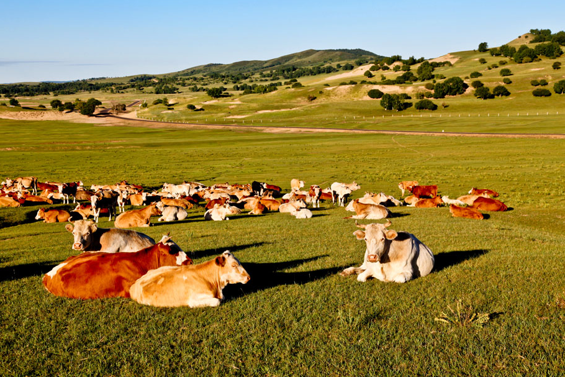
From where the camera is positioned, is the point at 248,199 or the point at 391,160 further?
the point at 391,160

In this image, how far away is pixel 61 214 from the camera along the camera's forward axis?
21.8 m

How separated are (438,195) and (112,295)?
22322 millimetres

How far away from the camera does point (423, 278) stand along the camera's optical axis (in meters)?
9.81

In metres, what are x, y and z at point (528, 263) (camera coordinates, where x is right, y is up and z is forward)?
(5.79, -1.77, 10.60)

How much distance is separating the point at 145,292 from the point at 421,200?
59.7 feet

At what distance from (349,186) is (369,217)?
290 inches

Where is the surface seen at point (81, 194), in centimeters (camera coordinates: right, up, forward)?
(-1244, -35, 2731)

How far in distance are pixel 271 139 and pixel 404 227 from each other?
60145mm

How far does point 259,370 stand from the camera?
6083 millimetres

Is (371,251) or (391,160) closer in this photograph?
(371,251)

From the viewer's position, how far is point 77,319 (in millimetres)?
7644

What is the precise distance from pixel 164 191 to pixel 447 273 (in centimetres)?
2251

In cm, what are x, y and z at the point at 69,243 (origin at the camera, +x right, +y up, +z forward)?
(-722, -187, 1494)

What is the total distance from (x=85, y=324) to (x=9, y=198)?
841 inches

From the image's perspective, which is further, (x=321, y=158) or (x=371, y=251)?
(x=321, y=158)

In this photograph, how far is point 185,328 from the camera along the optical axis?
7.33 meters

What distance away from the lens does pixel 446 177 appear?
111ft

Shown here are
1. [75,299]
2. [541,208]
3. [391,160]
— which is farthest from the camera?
[391,160]

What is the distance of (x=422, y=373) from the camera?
593 cm

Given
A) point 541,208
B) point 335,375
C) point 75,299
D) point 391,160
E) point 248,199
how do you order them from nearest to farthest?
point 335,375, point 75,299, point 541,208, point 248,199, point 391,160

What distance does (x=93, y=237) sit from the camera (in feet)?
38.4

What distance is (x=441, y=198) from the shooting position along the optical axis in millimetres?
24280
